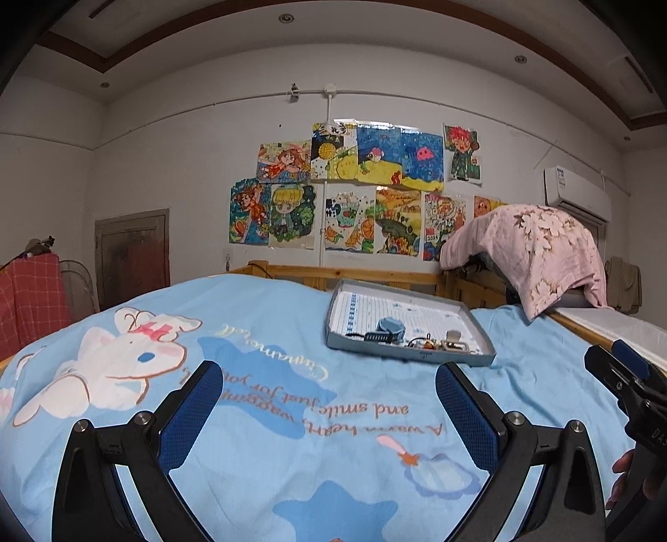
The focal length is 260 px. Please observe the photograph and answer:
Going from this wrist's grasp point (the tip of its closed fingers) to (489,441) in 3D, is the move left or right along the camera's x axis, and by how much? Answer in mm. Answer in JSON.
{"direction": "right", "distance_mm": 50}

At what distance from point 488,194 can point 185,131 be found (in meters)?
1.95

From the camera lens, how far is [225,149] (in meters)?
1.28

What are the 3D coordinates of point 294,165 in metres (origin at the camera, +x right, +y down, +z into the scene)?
(-0.196, -0.687, 1.284)

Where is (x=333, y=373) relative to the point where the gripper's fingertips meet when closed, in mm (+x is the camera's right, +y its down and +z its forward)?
(5, 96, 260)

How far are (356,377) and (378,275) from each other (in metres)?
0.99

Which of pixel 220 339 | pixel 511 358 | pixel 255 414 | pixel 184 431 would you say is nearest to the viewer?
pixel 184 431

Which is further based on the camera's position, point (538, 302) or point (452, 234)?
point (452, 234)

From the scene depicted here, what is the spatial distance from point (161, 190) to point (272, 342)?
158.4 cm

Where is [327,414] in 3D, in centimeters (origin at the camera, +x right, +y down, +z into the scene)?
(-0.4, 15.4, 29.3)

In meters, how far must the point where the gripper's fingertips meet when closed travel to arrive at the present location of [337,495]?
0.14

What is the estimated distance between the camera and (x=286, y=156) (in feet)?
4.19

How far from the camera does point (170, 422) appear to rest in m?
0.06

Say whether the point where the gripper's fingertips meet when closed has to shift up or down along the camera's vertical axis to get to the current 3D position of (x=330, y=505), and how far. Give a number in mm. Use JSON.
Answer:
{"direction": "down", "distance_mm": 137}

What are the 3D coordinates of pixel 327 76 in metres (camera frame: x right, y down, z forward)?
(-0.015, -1.290, 1.152)

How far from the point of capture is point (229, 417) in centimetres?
23.1

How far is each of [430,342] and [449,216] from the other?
1.06 m

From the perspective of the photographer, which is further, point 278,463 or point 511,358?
point 511,358

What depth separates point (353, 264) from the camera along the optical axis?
137.4cm

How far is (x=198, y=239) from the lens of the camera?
55.29 inches

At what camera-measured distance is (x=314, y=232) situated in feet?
4.44

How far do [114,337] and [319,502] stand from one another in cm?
37.3

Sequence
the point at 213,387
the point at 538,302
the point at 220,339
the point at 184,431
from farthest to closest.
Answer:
the point at 538,302
the point at 220,339
the point at 213,387
the point at 184,431

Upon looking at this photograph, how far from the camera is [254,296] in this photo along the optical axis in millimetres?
521

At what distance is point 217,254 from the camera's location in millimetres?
1415

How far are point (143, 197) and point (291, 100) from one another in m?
1.20

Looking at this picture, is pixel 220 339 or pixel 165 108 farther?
pixel 165 108
